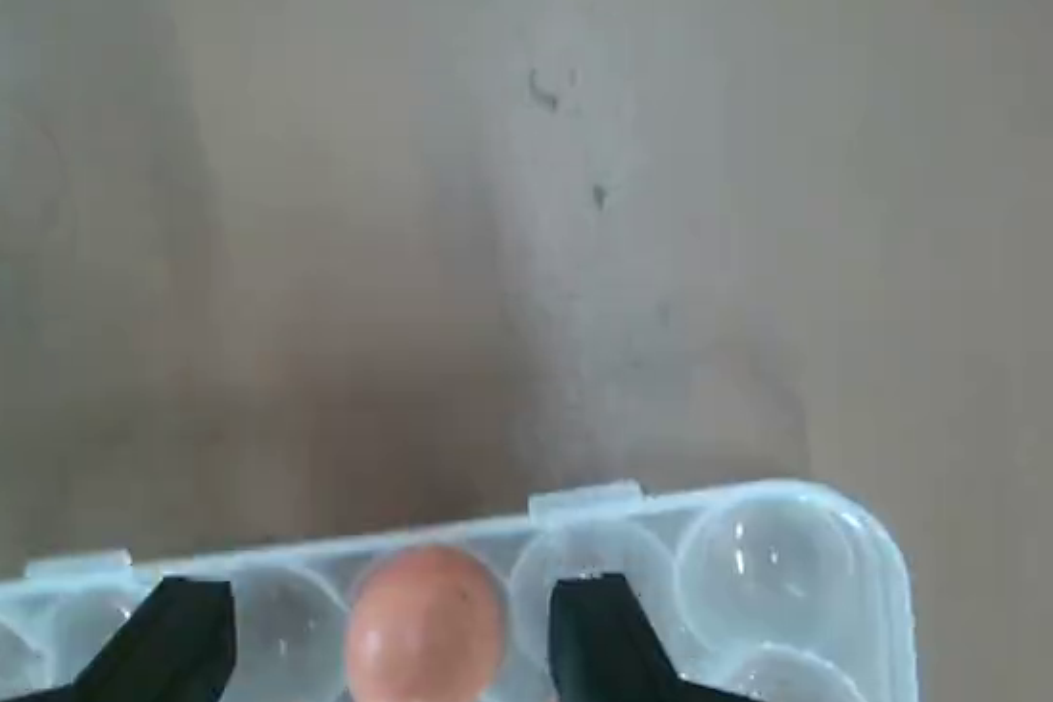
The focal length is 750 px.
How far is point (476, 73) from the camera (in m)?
0.22
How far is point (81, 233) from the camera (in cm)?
23.2
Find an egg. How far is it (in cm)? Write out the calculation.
Position in the image: (424, 633)
Opposite edges: (346, 640), (503, 640)
Size in pixels = 503 − 346 = 157 px
True size ≈ 4.3 cm
Depth = focal length × true size / size in pixels = 750 × 4.3 / 157 = 20.5 cm
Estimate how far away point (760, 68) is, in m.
0.22
